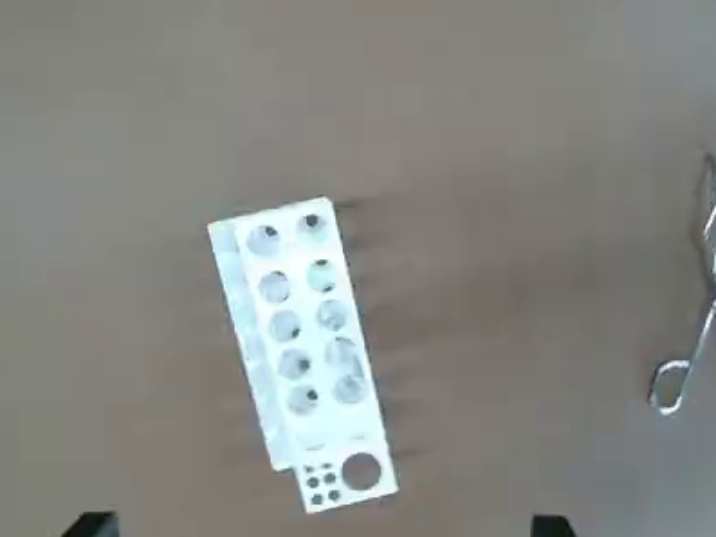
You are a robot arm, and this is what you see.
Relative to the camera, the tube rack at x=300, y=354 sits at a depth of 496 mm.
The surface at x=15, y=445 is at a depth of 588 mm.
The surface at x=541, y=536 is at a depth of 135 mm.
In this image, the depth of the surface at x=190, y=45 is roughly 557 mm.
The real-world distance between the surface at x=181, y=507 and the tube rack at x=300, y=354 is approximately 216 mm.
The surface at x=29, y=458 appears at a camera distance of 591 mm.
